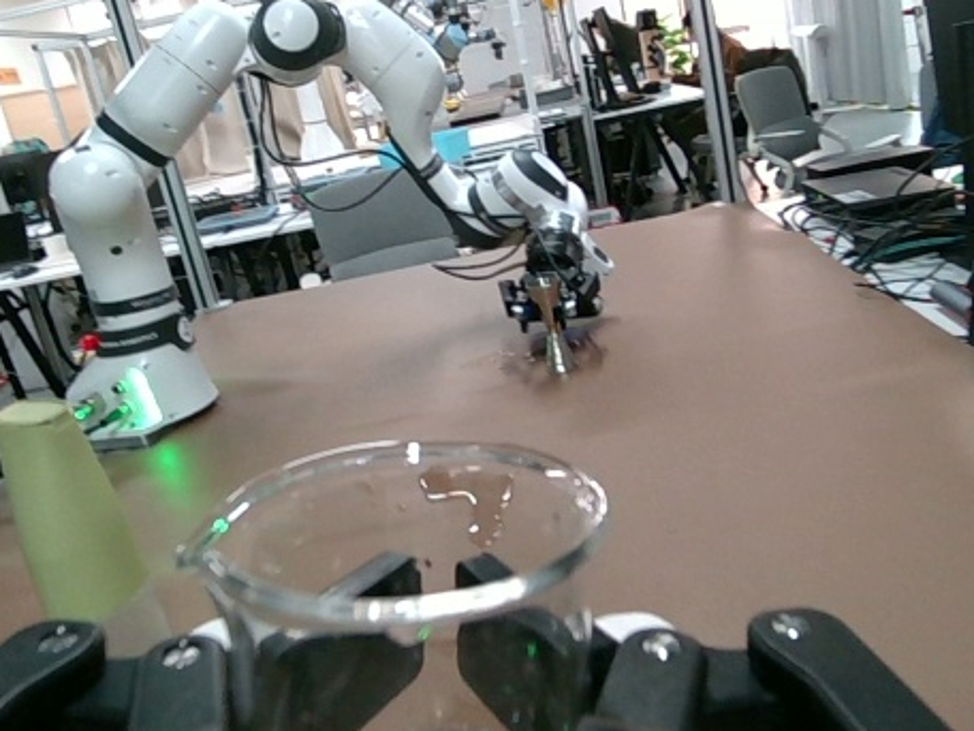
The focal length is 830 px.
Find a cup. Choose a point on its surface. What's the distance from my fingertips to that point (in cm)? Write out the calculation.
Where the fingertips would meet: pixel (443, 567), depth ≈ 16.4 cm
Cup: pixel (391, 582), depth ≈ 13.7 cm
Forward = object depth − fingertip depth = 13.7 − 16.4 = -2.7 cm
Right of the fingertips ≈ -0.7 cm
Down from the fingertips ≈ -0.7 cm
Distance = √(forward² + right² + down²) = √((-2.7)² + (-0.7)² + (-0.7)²) = 2.9 cm
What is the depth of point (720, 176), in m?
1.74
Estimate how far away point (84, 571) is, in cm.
56.5
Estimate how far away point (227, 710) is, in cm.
10.1
